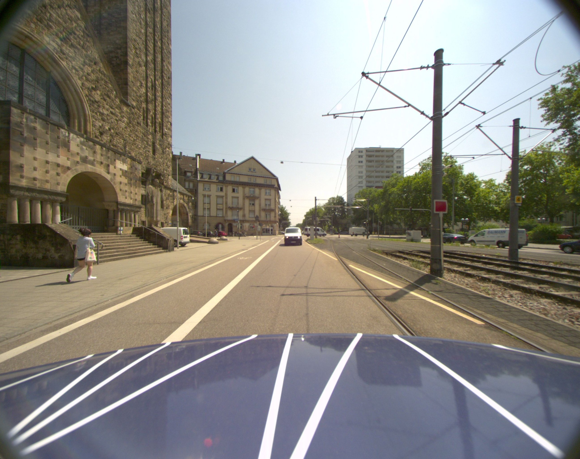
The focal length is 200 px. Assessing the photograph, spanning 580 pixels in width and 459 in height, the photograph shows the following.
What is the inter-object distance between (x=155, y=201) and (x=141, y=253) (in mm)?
11897

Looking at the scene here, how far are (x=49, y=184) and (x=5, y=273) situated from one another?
4.30 m

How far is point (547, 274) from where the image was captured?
735cm

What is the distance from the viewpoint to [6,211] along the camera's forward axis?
8616mm

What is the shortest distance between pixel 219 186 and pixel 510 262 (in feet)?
195

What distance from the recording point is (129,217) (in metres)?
14.8

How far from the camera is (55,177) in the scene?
9.96m

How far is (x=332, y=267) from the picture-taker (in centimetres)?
864

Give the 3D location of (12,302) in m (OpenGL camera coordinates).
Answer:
(-6.75, -1.71, -4.94)

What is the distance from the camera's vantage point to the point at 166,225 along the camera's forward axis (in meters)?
24.8

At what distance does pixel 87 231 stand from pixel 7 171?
493cm

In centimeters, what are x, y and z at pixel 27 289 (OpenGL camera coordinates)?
(-764, -168, -589)

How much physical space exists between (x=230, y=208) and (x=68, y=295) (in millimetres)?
55473

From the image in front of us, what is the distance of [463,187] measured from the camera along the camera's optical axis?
52.0 metres

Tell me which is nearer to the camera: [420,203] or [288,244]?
[288,244]

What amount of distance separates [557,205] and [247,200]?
74.5m

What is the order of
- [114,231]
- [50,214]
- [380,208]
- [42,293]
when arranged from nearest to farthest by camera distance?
[42,293] < [50,214] < [114,231] < [380,208]

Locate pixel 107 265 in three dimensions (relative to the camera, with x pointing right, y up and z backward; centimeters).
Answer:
(-899, -162, -995)

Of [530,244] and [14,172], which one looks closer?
[14,172]

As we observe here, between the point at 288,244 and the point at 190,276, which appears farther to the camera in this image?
the point at 288,244

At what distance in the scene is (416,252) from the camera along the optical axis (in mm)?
14659

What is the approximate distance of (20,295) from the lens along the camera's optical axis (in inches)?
215

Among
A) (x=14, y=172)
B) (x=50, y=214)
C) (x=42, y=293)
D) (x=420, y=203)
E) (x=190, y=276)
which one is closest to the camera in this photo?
(x=42, y=293)
